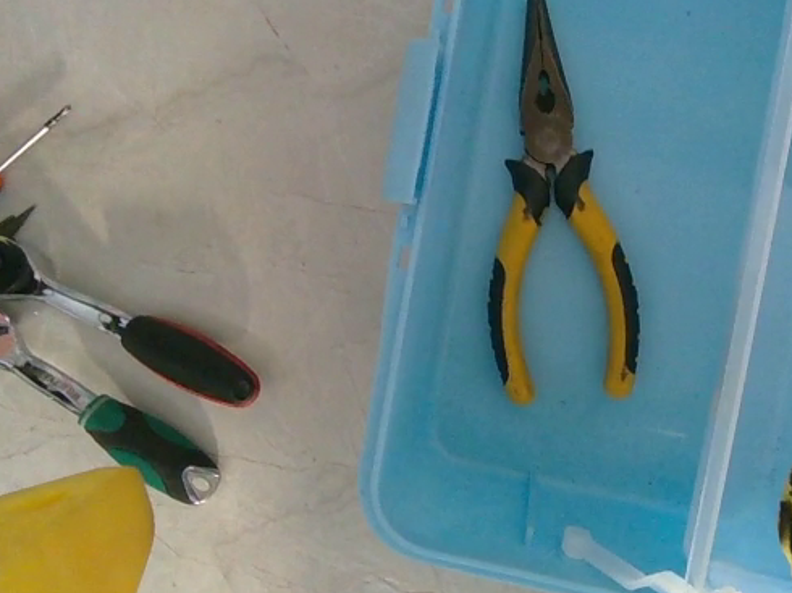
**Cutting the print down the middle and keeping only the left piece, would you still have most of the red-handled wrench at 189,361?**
yes

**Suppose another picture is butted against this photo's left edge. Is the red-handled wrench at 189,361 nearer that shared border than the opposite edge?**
yes

